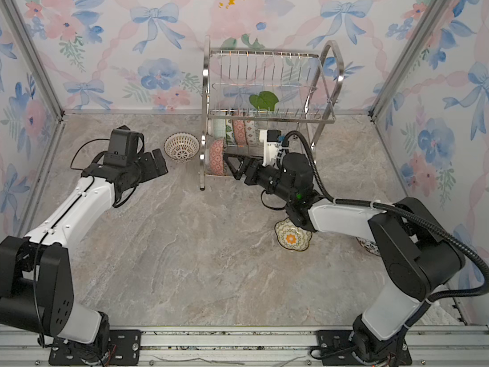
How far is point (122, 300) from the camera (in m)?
0.822
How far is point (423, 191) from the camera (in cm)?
101.6
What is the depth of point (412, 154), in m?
1.070
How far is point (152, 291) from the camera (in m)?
0.837
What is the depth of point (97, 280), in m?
0.850
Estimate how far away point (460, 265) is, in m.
0.493
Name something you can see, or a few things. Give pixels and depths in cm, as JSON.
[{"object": "pale green grid bowl", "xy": [219, 124], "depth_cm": 101.7}, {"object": "aluminium base rail", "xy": [251, 355], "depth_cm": 75.1}, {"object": "green leaf-shaped dish", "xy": [266, 100], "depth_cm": 87.4}]
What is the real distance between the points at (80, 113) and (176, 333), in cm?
82.6
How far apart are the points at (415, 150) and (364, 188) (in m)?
0.213
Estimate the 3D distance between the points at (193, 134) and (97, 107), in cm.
41.5
